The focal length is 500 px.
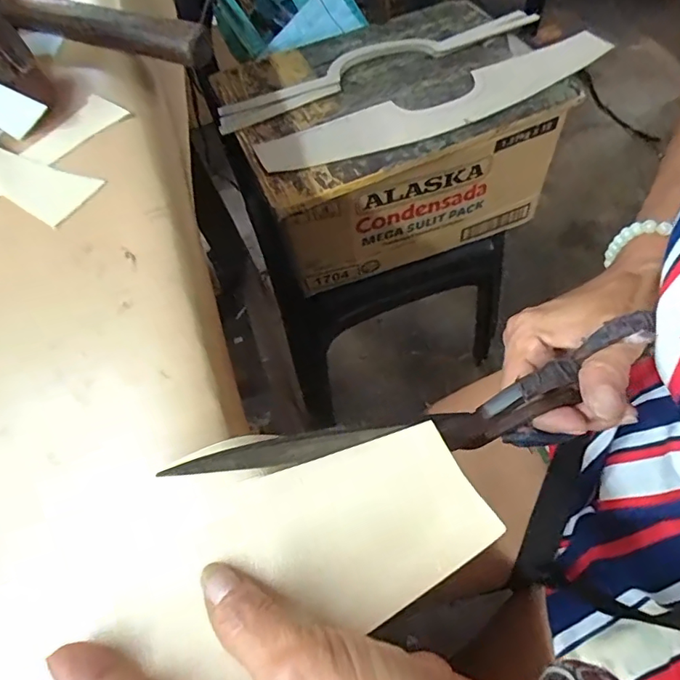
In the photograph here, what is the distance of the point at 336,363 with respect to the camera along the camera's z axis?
3.593ft

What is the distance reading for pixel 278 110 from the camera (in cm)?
57.3

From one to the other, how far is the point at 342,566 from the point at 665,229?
0.767 feet

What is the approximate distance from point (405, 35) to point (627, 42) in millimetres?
1459

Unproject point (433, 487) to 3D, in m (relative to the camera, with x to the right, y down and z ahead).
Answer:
(0.040, 0.061, 0.213)

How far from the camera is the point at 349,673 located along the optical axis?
15.1 centimetres

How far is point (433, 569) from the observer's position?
0.197 m

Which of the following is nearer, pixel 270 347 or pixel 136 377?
pixel 136 377

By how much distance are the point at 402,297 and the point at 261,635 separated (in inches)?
24.63

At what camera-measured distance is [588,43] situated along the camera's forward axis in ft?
1.822

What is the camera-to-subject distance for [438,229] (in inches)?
25.52

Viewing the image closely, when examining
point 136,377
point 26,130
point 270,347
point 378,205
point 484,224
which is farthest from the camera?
point 270,347

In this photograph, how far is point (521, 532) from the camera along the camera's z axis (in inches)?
14.17

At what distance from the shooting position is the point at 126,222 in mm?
312

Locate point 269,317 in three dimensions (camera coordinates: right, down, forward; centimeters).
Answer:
(-16.4, -5.5, 119.6)

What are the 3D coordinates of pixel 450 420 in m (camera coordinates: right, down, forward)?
(0.051, 0.036, 0.229)

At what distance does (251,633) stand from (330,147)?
1.548 feet

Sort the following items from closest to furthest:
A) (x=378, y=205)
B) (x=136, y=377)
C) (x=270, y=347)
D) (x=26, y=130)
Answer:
1. (x=136, y=377)
2. (x=26, y=130)
3. (x=378, y=205)
4. (x=270, y=347)

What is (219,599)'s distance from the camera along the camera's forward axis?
7.11 inches

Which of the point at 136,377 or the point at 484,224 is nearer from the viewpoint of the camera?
the point at 136,377

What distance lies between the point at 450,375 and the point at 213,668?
3.259 feet

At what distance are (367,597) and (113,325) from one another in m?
0.196

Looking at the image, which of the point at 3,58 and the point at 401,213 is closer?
the point at 3,58
